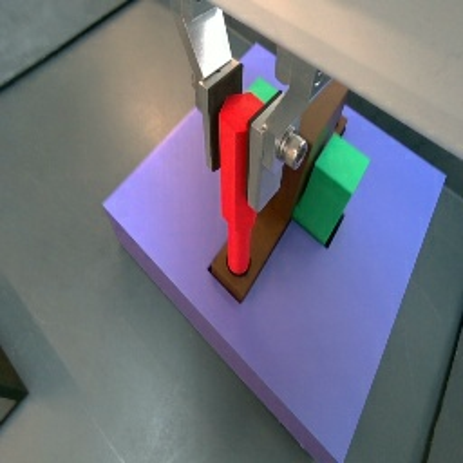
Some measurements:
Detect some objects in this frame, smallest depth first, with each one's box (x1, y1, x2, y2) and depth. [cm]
- brown block: [210, 81, 347, 302]; 18.0 cm
- green block: [293, 134, 369, 244]; 19.9 cm
- purple board: [105, 109, 443, 461]; 20.7 cm
- green block: [248, 78, 279, 103]; 22.1 cm

